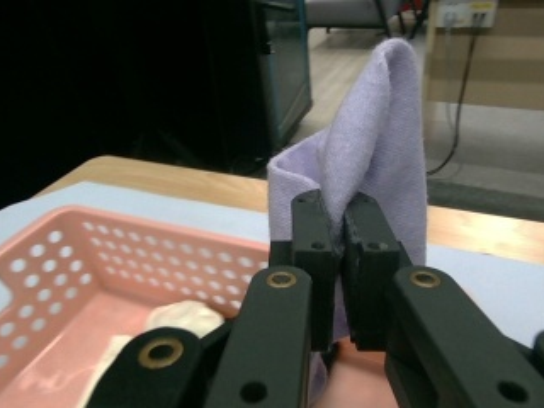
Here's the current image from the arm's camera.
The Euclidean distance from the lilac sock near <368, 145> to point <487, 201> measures 1.479 m.
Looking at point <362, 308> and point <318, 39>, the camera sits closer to point <362, 308>.
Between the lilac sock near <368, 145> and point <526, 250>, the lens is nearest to the lilac sock near <368, 145>.
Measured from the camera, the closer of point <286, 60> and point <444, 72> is point <444, 72>.
